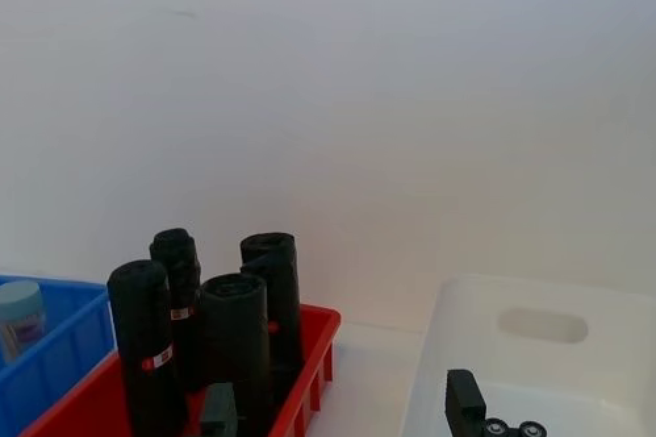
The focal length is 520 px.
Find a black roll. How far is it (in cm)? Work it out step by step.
Pixel: (140, 299)
Endpoints: (119, 357), (171, 349)
Apparent size = sqrt((171 - 119)**2 + (357 - 349)**2) = 53 px
True size ~ 3.9 cm
Depth = focal length * true size / apparent size = 520 * 3.9 / 53 = 38.3 cm
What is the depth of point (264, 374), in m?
0.39
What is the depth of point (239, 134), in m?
0.58
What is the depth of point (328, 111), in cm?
54.0
